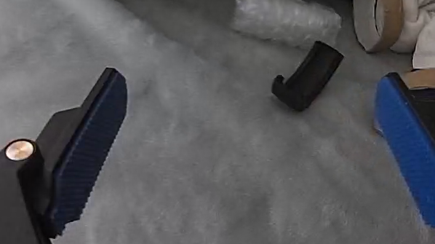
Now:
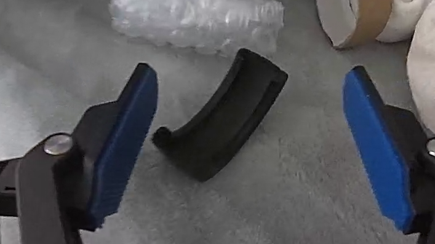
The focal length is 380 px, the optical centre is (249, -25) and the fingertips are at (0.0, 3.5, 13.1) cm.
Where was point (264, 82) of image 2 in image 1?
[329, 61]
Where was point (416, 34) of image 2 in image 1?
[418, 41]
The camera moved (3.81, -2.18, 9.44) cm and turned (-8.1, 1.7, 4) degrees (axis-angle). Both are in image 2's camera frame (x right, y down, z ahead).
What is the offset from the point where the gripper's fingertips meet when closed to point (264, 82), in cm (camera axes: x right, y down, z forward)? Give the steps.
In image 1: (329, 61)
Lens distortion: small
Corrected for the turn = (329, 61) rotated by (8.1, -1.7, -4) degrees = (320, 0)
Shift in y = 0 − 82 = -82 px
Pixels from centre = 0 − (-25) = 25 px
Depth = (focal length × move down − pixels from centre × move ahead) / shift = (380 × (-2.18) − 25 × 9.44) / (-82) = (-828.4 − 236) / (-82) = -1064.4 / (-82) = 13.0 cm
Right of the camera = (x − centre x) × depth / focal length = (264 − 249) × 13.0 / 380 = 0.5 cm
Down from the camera = (y − centre y) × depth / focal length = (82 − (-25)) × 13.0 / 380 = 3.7 cm
Offset = (right, down, depth) − fingertips = (0.5, 3.7, 13.0) − (0.0, 3.5, 13.1) = (0.5, 0.2, -0.1) cm
Between the fingers? yes
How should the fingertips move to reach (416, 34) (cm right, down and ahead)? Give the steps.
In image 1: (418, 41)
Lens distortion: significant, but it mostly cancels in the depth
Corrected for the turn = (418, 41) rotated by (8.1, -1.7, -4) degrees = (405, -25)
Shift in y = -25 − 34 = -59 px
Pixels from centre = -25 − (-25) = 0 px
Depth = (focal length × move down − pixels from centre × move ahead) / shift = (380 × (-2.18) − 0 × 9.44) / (-59) = (-828.4 − 0) / (-59) = -828.4 / (-59) = 14.0 cm
Right of the camera ≈ 6.7 cm
Down from the camera ≈ 2.3 cm
Offset = (right, down, depth) − fingertips = (6.7, 2.3, 14.0) − (0.0, 3.5, 13.1) = (6.7, -1.2, 0.9) cm
Between the fingers? no
